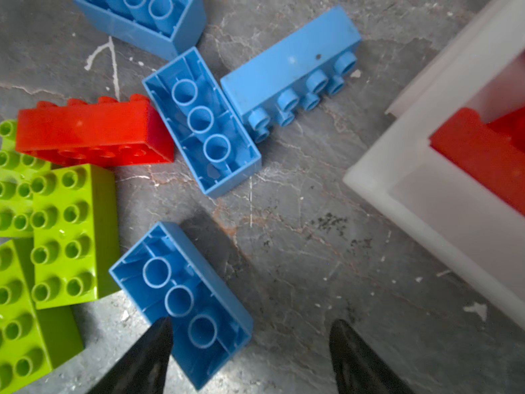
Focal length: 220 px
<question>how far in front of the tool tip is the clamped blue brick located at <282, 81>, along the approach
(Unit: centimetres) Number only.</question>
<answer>5.0</answer>
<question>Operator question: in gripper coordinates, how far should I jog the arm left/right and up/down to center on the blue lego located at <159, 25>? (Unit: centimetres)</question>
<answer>left: 4.8, up: 11.2</answer>
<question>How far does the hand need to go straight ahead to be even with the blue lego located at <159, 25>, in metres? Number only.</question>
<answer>0.087</answer>
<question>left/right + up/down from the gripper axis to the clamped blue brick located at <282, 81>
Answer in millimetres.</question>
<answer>right: 15, up: 87</answer>
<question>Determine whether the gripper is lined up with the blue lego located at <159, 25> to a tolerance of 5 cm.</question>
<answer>Nope.</answer>
